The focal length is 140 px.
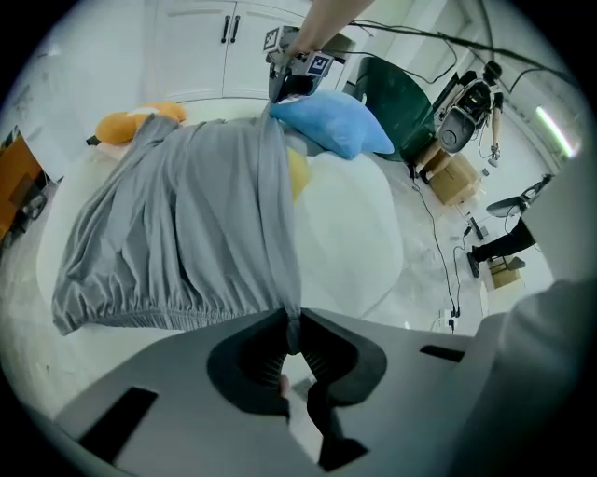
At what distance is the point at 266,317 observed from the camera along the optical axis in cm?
8.7

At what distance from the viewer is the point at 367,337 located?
59mm

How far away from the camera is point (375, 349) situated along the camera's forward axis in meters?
0.05

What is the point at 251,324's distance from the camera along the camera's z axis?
7.5cm

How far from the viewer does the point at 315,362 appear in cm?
8.5

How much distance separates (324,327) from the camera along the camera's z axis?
0.08 m

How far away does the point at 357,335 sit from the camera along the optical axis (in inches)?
2.43
